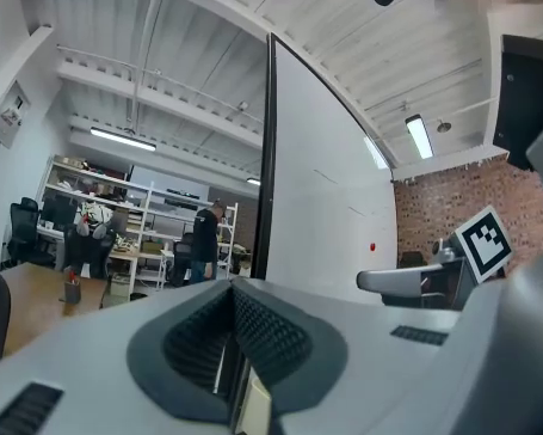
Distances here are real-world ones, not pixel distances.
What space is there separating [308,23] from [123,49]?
238.9cm

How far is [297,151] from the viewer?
41.8 centimetres

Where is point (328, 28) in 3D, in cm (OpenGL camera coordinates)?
(75.0, 197.6, -133.2)

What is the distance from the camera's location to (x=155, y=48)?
1.357 meters

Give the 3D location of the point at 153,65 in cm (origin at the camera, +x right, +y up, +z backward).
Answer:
(-156.8, 209.6, -160.0)

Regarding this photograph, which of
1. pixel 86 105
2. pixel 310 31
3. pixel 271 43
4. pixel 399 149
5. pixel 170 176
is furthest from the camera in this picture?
pixel 170 176

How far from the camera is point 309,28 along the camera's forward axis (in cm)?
134.5

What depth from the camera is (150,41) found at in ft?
4.058

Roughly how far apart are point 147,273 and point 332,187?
16.073ft

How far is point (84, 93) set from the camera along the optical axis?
175.0 cm

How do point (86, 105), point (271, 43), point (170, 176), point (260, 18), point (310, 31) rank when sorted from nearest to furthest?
point (271, 43), point (260, 18), point (310, 31), point (86, 105), point (170, 176)

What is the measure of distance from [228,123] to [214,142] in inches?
43.50

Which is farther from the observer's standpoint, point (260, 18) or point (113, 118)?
point (113, 118)

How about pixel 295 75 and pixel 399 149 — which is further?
pixel 399 149

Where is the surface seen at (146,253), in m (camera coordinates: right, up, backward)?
(-2.840, -0.955, -3.586)

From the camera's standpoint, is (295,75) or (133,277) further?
(133,277)

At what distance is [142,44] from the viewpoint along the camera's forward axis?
106.1 centimetres

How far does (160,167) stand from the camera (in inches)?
168.30

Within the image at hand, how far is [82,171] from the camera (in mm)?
2500

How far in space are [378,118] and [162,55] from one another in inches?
144.02

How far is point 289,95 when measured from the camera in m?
0.422

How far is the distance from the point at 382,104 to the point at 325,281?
3.283 meters

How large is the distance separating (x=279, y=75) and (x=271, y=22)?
1.860 metres
